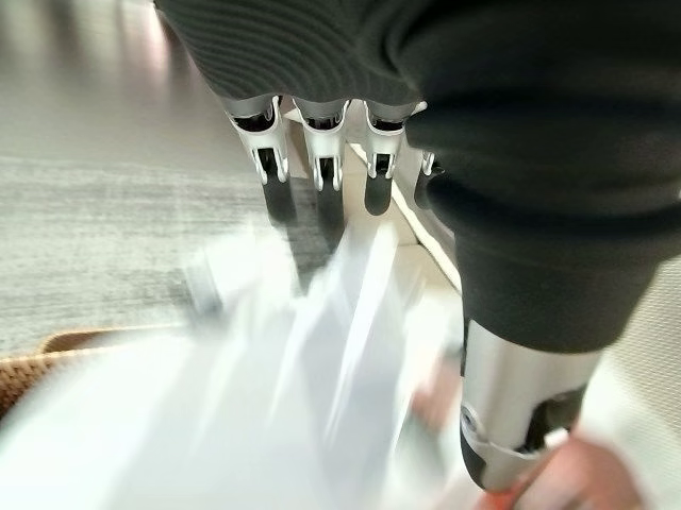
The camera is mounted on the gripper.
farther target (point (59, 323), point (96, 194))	Point (96, 194)
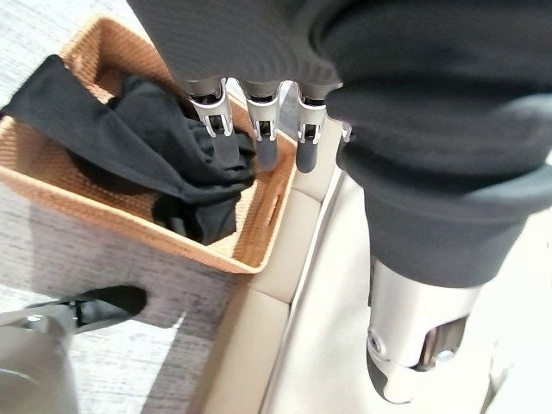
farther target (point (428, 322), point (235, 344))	Point (235, 344)
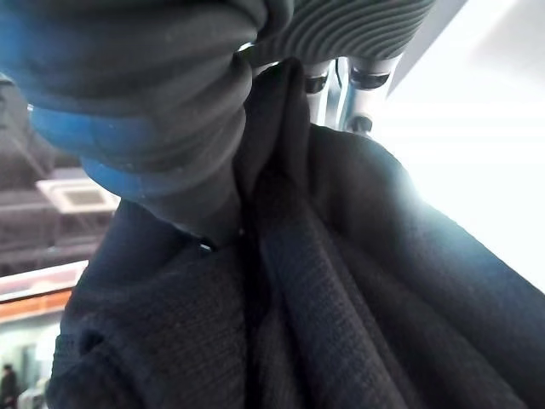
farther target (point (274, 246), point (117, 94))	Point (274, 246)
